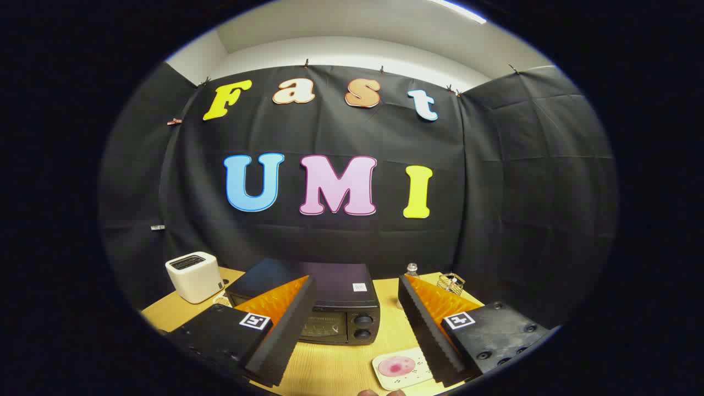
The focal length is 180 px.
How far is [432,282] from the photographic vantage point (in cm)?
64.5

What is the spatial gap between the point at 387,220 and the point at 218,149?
98.0 cm

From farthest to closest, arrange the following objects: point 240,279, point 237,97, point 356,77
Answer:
point 356,77 → point 237,97 → point 240,279

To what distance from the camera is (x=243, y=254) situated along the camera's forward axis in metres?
0.733

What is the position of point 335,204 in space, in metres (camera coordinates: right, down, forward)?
(-0.099, -0.002, 0.820)

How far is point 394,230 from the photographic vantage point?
872 millimetres

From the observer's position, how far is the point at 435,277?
686mm

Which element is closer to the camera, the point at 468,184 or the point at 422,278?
the point at 422,278

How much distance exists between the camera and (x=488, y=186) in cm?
88.4

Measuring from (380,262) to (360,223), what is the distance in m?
0.256

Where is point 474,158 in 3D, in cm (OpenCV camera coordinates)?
(75.1, -34.4, 94.7)

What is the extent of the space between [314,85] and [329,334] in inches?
47.19

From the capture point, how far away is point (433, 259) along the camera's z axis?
92.6 cm

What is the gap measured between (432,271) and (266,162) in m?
1.116

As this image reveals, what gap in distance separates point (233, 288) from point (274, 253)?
0.523 metres

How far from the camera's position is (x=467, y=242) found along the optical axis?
937mm

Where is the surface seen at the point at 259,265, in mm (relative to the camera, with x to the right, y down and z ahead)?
(-271, 190, 420)

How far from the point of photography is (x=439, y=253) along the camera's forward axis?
3.068 feet

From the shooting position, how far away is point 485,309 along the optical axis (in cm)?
6.1

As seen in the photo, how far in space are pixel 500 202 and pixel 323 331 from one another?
1.118 m

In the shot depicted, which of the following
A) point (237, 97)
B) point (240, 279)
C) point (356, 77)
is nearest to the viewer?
point (240, 279)

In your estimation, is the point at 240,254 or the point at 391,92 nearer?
the point at 240,254

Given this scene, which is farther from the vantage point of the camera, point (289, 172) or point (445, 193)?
point (445, 193)
